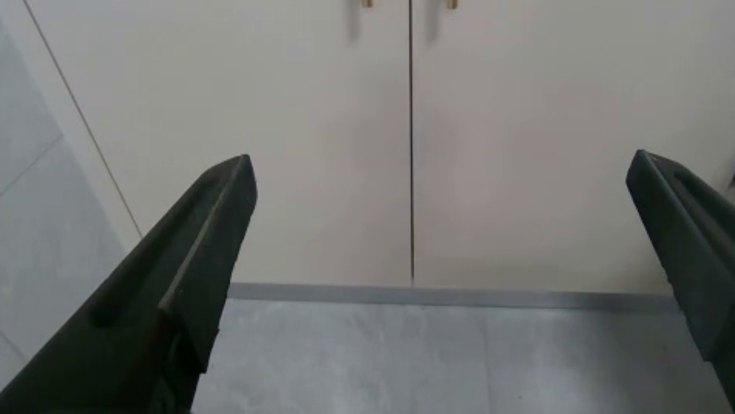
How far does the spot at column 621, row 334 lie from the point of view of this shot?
81.4 cm

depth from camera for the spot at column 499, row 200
66.0 cm

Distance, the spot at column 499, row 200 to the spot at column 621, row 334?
37.0 cm

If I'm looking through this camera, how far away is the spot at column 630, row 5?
47.7 cm

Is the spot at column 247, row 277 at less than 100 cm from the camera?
yes

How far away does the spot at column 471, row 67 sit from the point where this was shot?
53.9 cm

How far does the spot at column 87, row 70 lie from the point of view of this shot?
58.5 cm

